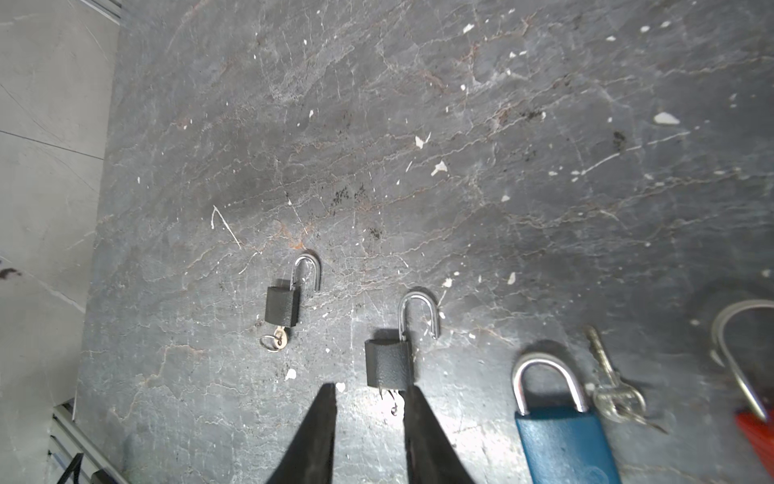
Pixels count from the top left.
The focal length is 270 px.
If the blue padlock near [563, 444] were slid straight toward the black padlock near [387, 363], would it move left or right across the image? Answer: left
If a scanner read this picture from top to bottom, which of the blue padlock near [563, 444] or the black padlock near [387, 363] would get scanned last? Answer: the blue padlock
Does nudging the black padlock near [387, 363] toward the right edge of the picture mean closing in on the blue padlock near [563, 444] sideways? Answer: yes
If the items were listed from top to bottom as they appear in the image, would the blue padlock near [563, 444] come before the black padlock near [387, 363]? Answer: no
